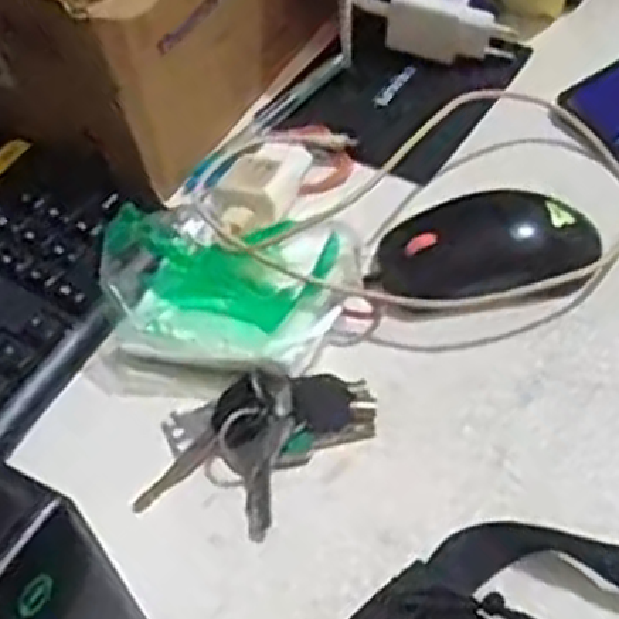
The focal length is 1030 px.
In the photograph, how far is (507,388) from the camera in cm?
48.7

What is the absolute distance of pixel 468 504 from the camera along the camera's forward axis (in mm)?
453

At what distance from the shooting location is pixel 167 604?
45.0 cm

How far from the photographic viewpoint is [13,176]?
0.583 metres

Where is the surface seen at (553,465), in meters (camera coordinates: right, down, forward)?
(0.108, 0.069, 0.457)

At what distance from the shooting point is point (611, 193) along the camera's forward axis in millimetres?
553

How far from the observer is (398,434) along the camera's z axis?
48.3 centimetres

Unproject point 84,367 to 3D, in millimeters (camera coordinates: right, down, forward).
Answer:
(-112, 29, 531)

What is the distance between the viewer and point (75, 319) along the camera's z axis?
1.745 feet

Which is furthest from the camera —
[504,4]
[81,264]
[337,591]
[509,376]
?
[504,4]

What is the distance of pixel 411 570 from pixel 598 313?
0.541 ft

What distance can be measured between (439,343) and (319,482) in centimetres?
9.4

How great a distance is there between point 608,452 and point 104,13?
0.314 m

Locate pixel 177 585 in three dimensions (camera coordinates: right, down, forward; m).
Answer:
(-0.055, 0.117, 0.455)

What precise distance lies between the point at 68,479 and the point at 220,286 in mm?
117

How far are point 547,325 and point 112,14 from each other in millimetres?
261

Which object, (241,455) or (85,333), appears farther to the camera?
(85,333)

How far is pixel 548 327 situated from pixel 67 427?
0.239m

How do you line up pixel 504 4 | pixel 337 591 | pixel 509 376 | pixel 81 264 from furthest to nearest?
pixel 504 4 > pixel 81 264 > pixel 509 376 > pixel 337 591

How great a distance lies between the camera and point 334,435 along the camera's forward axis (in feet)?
1.587

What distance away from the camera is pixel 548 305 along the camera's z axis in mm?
509

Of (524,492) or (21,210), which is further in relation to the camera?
(21,210)

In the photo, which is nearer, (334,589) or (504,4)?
(334,589)
